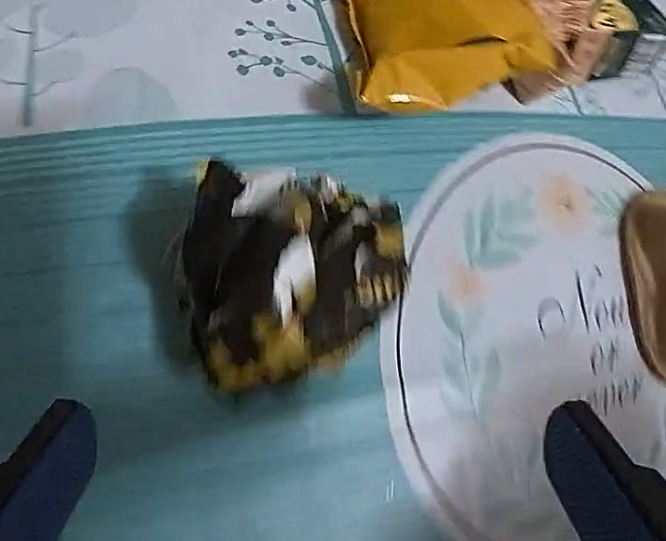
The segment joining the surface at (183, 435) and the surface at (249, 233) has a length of 8cm.
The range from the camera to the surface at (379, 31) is 21cm.
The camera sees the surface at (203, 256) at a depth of 14cm.
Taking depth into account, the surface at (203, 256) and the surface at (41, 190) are 8cm apart.
